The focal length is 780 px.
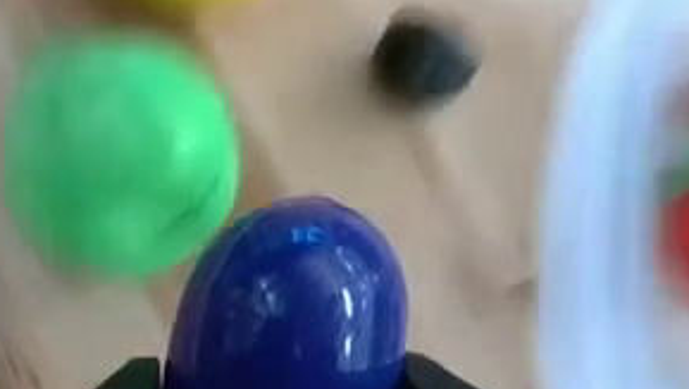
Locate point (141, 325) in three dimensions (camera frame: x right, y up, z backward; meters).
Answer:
(-0.048, -0.031, -0.176)

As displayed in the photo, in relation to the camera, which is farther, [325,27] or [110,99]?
[325,27]

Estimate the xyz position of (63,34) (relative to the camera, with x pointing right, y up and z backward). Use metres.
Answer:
(-0.069, 0.039, -0.185)

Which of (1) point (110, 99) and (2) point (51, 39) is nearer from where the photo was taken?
(1) point (110, 99)

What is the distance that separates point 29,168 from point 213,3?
0.07 meters

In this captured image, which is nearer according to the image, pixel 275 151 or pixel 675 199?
pixel 275 151

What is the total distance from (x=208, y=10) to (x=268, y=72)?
0.86 inches

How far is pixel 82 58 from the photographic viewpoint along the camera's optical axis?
14.6cm

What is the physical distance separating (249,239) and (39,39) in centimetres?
11.8

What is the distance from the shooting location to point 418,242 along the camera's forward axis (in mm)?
205

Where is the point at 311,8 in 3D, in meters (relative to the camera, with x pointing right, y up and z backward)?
(-0.010, 0.049, -0.210)

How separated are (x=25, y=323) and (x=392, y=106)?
0.11 meters

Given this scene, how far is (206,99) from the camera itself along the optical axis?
154 mm

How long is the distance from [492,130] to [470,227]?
1.10 inches

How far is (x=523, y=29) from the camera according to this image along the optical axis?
9.07 inches

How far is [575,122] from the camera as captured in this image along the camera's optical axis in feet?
0.75

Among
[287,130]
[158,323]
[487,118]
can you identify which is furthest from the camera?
[487,118]

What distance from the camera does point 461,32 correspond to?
21.7 cm

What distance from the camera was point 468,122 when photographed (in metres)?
0.22

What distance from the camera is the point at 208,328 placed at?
0.09 meters

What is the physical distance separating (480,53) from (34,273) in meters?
0.13

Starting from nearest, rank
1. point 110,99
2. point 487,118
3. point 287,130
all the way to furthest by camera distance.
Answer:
point 110,99
point 287,130
point 487,118

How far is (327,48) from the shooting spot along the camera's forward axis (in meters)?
0.21
